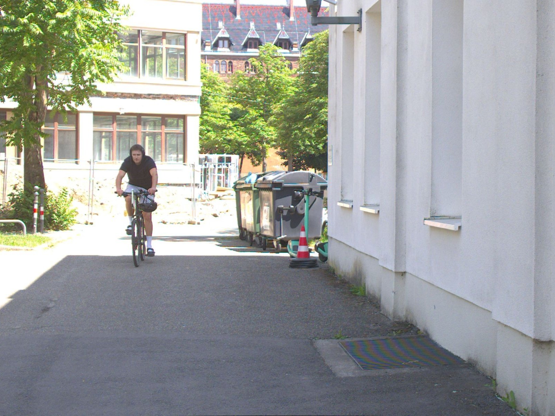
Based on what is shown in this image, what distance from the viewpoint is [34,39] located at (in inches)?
1020

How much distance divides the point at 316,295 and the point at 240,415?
6.71 metres

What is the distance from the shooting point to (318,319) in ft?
38.7

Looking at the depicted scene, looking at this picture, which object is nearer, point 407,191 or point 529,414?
point 529,414

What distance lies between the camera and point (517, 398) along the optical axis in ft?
23.6

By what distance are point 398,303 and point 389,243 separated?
0.71 metres

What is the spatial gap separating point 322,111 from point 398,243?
5873 centimetres

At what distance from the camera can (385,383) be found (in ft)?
27.2

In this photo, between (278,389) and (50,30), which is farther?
(50,30)

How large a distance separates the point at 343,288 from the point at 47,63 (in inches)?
545

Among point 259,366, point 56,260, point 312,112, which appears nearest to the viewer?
point 259,366

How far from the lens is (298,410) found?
7.38m

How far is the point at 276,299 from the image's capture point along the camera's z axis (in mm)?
13580

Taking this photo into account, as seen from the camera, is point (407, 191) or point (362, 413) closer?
point (362, 413)

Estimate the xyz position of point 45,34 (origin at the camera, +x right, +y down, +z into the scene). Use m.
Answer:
(-6.14, -4.56, 31.37)

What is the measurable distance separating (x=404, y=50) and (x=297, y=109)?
59612 mm

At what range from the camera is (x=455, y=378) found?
27.4ft

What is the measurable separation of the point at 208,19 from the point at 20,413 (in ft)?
177

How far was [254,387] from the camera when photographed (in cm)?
819

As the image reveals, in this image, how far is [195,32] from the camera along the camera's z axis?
60.1 metres

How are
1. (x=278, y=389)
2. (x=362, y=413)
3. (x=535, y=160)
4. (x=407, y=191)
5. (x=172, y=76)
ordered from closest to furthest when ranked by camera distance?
(x=535, y=160)
(x=362, y=413)
(x=278, y=389)
(x=407, y=191)
(x=172, y=76)

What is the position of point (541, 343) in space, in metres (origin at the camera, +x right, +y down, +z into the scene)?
(1.49, 0.76, 6.69)

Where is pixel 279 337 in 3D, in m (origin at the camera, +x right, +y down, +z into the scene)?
(0.02, 1.16, 10.70)
